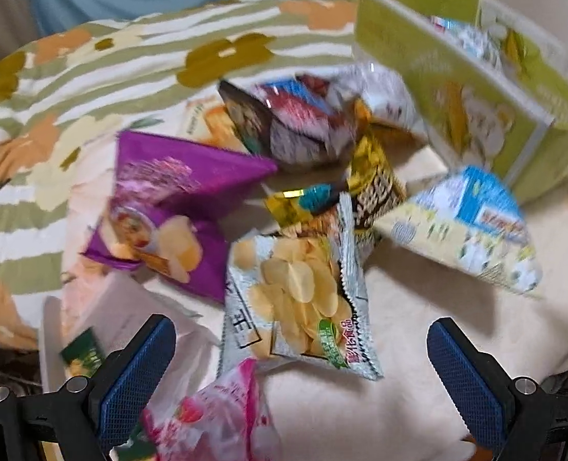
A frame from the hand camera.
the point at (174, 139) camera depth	24 cm
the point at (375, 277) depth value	24 cm
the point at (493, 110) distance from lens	20 cm
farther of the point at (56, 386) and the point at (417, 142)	the point at (417, 142)
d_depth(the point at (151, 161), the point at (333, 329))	6 cm
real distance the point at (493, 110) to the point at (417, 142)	11 cm
